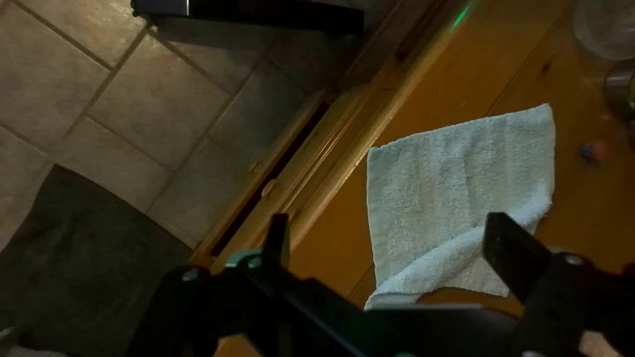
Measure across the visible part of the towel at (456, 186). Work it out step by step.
Actual size ≈ 18.3 cm
Endpoints: (451, 126), (467, 288)
Size in the image = √((467 - 451)² + (288 - 126)²) = 163 px
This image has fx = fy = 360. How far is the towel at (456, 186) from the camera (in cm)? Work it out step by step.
Depth = focal length · actual size / size in the image = 360 · 18.3 / 163 = 40.4 cm
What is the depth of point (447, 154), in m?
0.373
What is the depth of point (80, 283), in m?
1.145
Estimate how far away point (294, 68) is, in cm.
116.4
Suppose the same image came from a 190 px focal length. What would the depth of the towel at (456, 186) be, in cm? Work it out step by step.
Depth = focal length · actual size / size in the image = 190 · 18.3 / 163 = 21.3 cm
